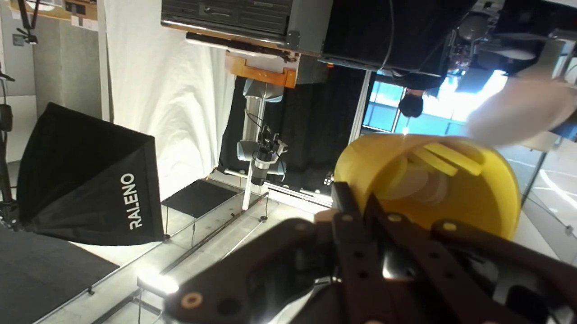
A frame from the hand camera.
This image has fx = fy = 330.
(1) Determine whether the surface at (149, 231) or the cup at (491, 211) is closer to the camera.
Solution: the cup at (491, 211)
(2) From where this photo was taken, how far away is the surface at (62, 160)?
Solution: ~0.85 metres
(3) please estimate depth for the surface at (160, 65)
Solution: ~1.99 metres
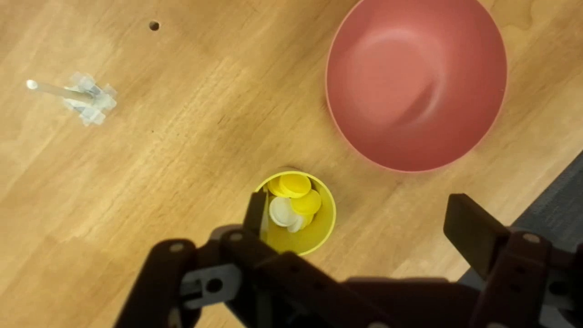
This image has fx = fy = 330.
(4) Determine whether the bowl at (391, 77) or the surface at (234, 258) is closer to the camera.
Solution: the surface at (234, 258)
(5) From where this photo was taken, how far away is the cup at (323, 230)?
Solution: ~0.31 metres
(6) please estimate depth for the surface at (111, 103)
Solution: ~0.34 metres
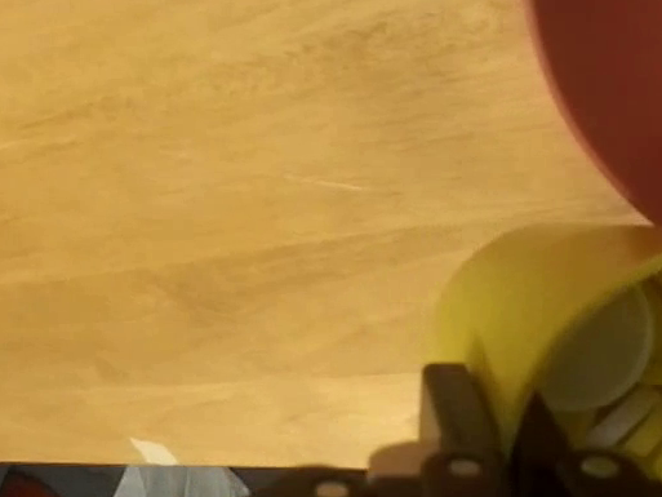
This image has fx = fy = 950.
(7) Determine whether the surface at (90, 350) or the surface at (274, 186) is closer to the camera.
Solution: the surface at (274, 186)
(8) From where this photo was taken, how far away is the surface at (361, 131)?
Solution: ~0.29 metres
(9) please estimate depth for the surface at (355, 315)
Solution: ~0.37 metres
